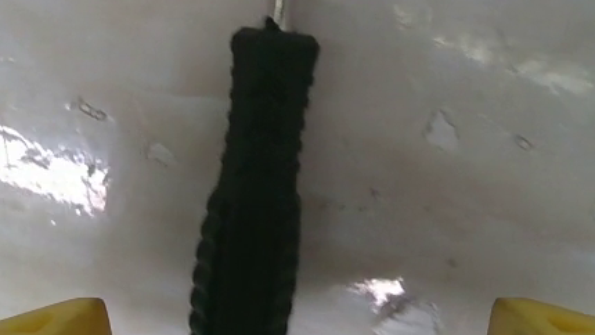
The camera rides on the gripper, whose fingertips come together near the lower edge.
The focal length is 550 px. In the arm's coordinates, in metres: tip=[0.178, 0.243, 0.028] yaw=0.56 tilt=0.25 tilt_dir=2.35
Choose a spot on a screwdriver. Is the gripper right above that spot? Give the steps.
Screwdriver: pixel (253, 200)
Going straight down, the gripper lands at: (302, 294)
Error right in the image: about -0.009 m
Error up in the image: about 0.021 m
Image right, in the arm's axes = (cos(yaw), sin(yaw)) = (cos(0.56), sin(0.56)) = (0.847, 0.531)
Image up, in the arm's axes = (-sin(yaw), cos(yaw)) = (-0.531, 0.847)
Move = error right * image right + error up * image up = -0.009 * (0.847, 0.531) + 0.021 * (-0.531, 0.847) = (-0.019, 0.013) m
Goal = tip + move = (0.178, 0.243) + (-0.019, 0.013) = (0.159, 0.256) m
Length of the move = sqrt((-0.019)^2 + 0.013^2) = 0.023 m
Lined up (within 0.02 m)? 0.023 >= 0.02, so no
